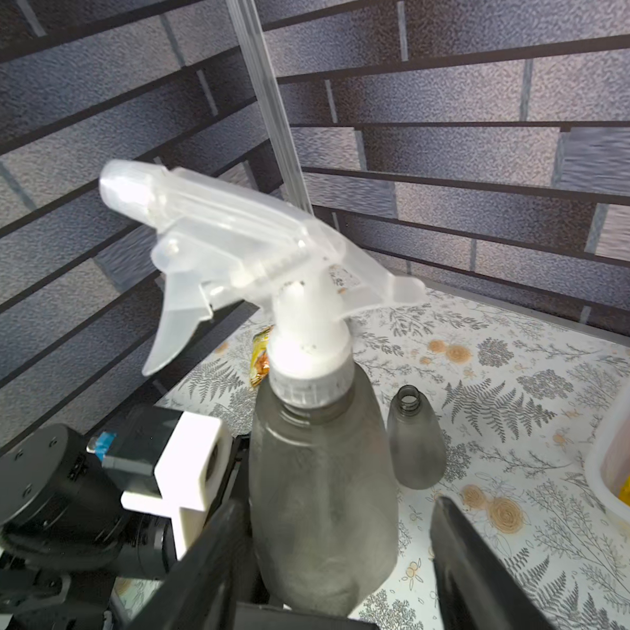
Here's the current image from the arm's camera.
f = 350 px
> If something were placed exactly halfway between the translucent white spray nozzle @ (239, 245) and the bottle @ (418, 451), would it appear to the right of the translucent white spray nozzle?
yes
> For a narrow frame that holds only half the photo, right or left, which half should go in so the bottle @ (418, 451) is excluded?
left
